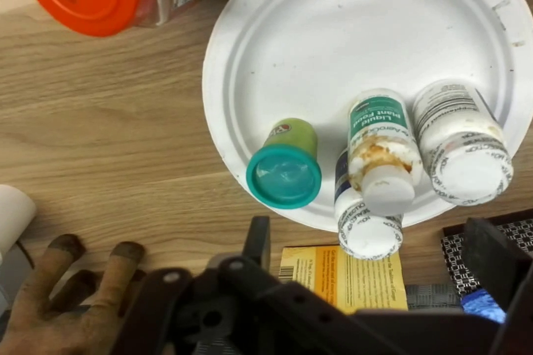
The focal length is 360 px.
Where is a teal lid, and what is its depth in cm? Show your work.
Pixel: (285, 176)
Edges: (247, 176), (321, 176)
Size in pixels = 321 - 247 = 74 px
Physical size ~ 5.0 cm
Distance = focal length * physical size / size in pixels = 360 * 5.0 / 74 = 24.3 cm
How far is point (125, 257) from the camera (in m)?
0.367
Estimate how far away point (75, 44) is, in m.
0.255
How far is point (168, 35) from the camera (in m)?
0.246
